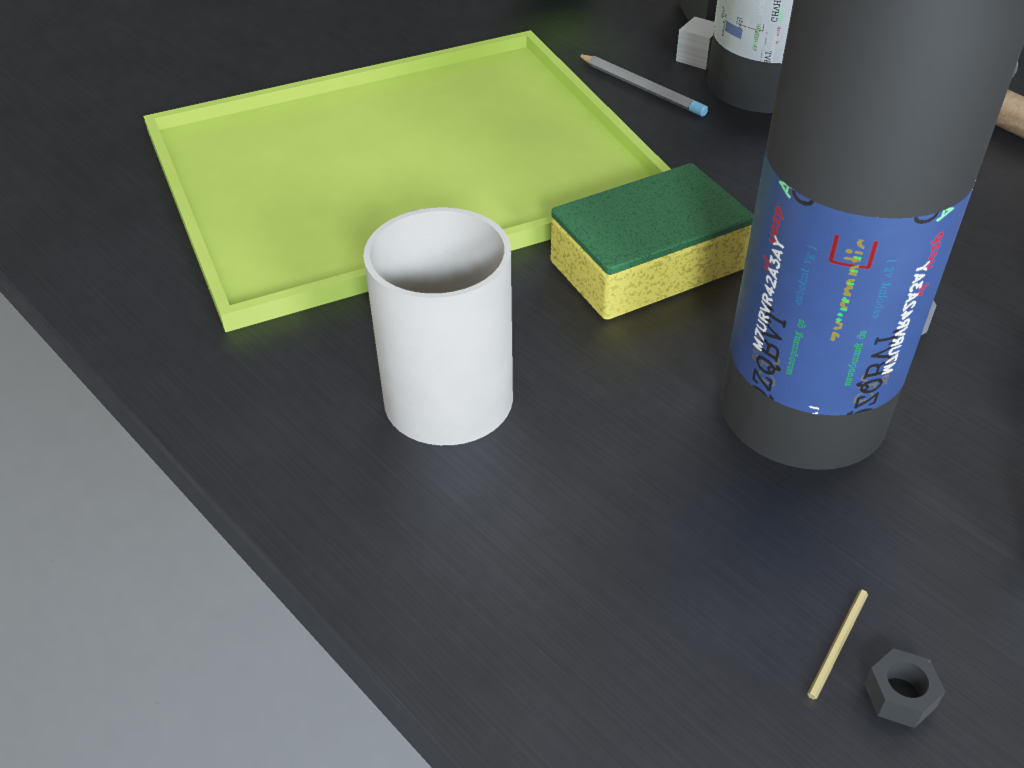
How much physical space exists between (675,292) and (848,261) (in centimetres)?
19.1

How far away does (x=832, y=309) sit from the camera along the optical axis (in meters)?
0.46

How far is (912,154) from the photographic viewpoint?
40.2 cm

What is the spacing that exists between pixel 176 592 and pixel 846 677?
1.32m

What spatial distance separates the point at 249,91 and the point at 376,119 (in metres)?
0.11

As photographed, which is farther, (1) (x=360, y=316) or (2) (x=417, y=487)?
(1) (x=360, y=316)

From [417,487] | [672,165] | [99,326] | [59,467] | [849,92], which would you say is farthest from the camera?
[59,467]

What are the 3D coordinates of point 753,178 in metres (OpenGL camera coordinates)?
(0.165, 0.140, -0.718)

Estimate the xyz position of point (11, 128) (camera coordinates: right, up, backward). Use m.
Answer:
(-0.369, 0.188, -0.774)

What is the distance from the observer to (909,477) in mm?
528

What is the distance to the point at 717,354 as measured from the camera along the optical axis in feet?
1.95

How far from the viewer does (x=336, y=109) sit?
0.78 meters

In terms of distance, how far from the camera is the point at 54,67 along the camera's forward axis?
0.84 m

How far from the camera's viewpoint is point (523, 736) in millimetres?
432

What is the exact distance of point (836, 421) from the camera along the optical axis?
0.51 m

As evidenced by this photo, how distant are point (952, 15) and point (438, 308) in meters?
0.24

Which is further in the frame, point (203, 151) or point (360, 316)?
point (203, 151)
